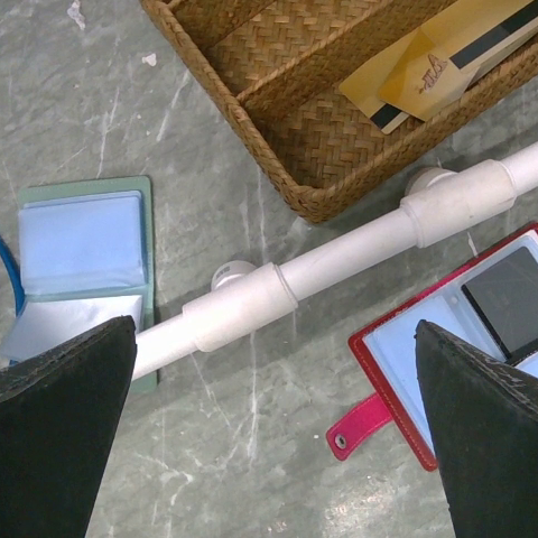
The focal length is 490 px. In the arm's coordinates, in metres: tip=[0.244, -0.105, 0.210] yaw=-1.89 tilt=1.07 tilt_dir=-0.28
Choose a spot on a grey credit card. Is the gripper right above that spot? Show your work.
Grey credit card: at (510, 294)
Going straight down, the gripper lands at: (302, 346)
Gap right in the image: about 0.141 m
Gap up in the image: about 0.036 m
Image right, in the arm's axes = (cos(yaw), sin(yaw)) = (cos(-1.89), sin(-1.89)) = (-0.314, -0.949)
Image up, in the arm's axes = (-sin(yaw), cos(yaw)) = (0.949, -0.314)
Move = gap right * image right + gap up * image up = 0.141 * (-0.314, -0.949) + 0.036 * (0.949, -0.314) = (-0.010, -0.145) m
New position = tip + move = (0.244, -0.105) + (-0.010, -0.145) = (0.234, -0.250) m
Length of the move = sqrt((-0.010)^2 + (-0.145)^2) = 0.145 m
Lined up (within 0.02 m)? 0.145 >= 0.02, so no
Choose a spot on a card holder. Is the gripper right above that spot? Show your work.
Card holder: at (478, 286)
Going straight down, the gripper lands at: (302, 346)
Gap right in the image: about 0.119 m
Gap up in the image: about 0.040 m
Image right, in the arm's axes = (cos(yaw), sin(yaw)) = (cos(-1.89), sin(-1.89)) = (-0.314, -0.949)
Image up, in the arm's axes = (-sin(yaw), cos(yaw)) = (0.949, -0.314)
Move = gap right * image right + gap up * image up = 0.119 * (-0.314, -0.949) + 0.040 * (0.949, -0.314) = (0.001, -0.125) m
New position = tip + move = (0.244, -0.105) + (0.001, -0.125) = (0.245, -0.230) m
Length of the move = sqrt(0.001^2 + (-0.125)^2) = 0.125 m
Lined up (within 0.02 m)? 0.125 >= 0.02, so no
